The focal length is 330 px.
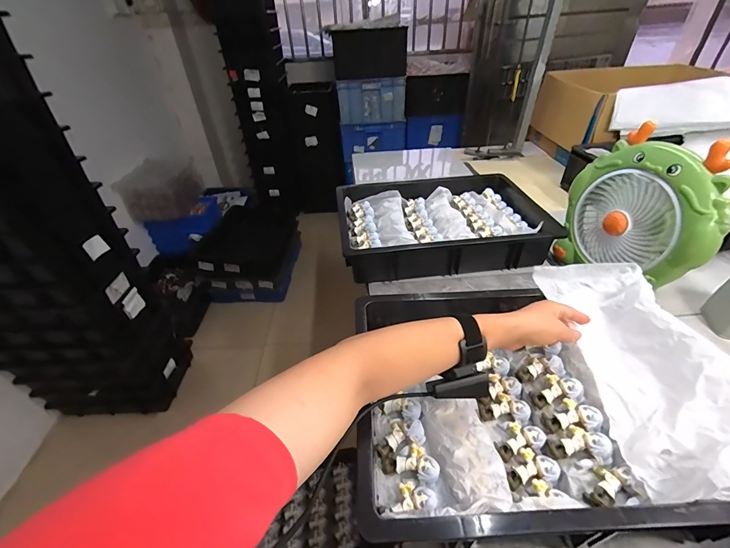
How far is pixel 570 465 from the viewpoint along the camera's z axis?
373 millimetres

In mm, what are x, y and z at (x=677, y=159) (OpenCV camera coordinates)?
(464, -170, 487)

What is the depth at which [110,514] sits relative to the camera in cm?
16.2

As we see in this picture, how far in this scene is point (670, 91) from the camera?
862 millimetres

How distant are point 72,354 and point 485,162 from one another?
166.5cm

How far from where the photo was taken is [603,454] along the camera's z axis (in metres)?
0.361

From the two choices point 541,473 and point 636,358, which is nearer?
point 541,473

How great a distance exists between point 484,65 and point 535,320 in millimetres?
1855

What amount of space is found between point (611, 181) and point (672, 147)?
10.1 centimetres

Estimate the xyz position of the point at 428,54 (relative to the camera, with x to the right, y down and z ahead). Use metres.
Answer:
(0.461, -1.599, 2.388)

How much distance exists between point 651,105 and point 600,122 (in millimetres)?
109

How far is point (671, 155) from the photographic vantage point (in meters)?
0.494

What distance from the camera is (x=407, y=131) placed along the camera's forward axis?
2.191 metres

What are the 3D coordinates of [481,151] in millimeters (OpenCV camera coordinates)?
(434, -455, 1220)

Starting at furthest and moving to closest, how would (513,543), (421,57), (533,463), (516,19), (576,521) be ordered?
1. (421,57)
2. (516,19)
3. (533,463)
4. (513,543)
5. (576,521)

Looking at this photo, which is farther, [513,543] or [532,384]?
[532,384]

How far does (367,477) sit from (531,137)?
1.365m

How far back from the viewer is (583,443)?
14.69 inches

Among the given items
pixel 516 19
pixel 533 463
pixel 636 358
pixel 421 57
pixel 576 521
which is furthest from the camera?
pixel 421 57

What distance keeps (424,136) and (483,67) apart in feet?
1.848

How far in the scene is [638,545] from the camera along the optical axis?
13.56 inches

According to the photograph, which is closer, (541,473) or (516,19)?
(541,473)

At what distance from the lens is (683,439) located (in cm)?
34.0
